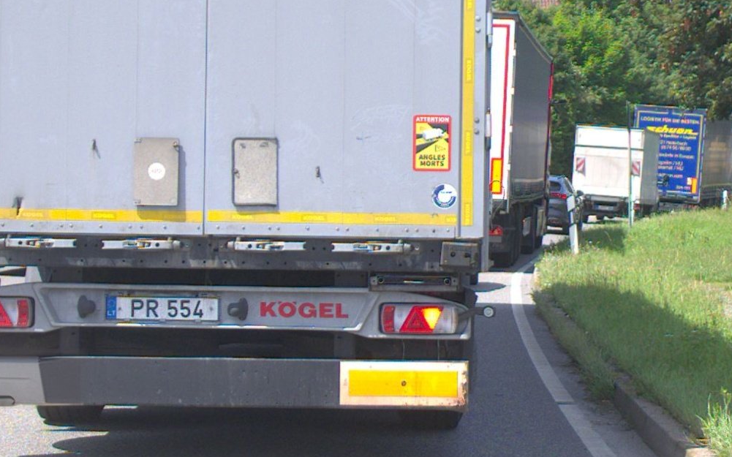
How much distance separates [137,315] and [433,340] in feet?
8.71

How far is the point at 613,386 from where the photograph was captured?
16.1m

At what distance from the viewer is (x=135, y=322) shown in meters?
11.4

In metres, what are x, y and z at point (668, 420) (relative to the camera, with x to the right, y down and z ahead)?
(1.63, 1.02, 13.50)

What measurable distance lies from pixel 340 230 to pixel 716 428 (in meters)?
2.48

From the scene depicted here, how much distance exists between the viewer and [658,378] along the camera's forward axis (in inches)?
599

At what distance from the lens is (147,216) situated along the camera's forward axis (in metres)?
11.3

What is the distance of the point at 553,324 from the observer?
24276mm

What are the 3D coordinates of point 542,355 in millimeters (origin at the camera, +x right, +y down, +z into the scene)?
(1411, 1007, 20045)

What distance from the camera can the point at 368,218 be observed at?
11.4 metres

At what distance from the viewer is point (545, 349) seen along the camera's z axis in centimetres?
2067

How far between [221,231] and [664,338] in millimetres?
7422

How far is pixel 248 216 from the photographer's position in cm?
1122

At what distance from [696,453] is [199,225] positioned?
2773 millimetres

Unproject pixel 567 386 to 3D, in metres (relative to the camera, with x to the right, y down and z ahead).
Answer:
(1.37, 1.07, 17.15)

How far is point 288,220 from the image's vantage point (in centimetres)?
1119
